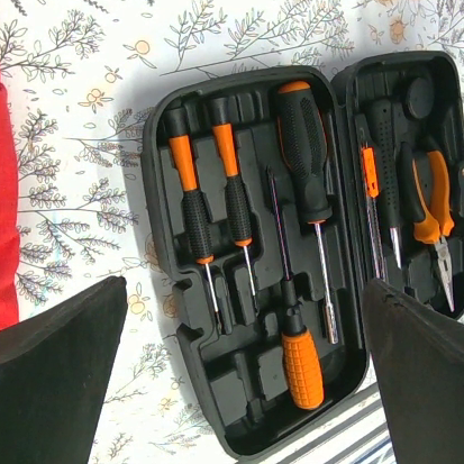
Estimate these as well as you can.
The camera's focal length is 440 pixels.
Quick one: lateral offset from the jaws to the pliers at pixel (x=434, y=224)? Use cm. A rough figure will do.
16 cm to the right
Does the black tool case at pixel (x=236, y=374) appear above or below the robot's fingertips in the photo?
below
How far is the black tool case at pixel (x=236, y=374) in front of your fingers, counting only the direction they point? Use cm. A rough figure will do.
3 cm
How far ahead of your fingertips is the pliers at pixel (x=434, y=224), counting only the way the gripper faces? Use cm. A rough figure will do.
16 cm
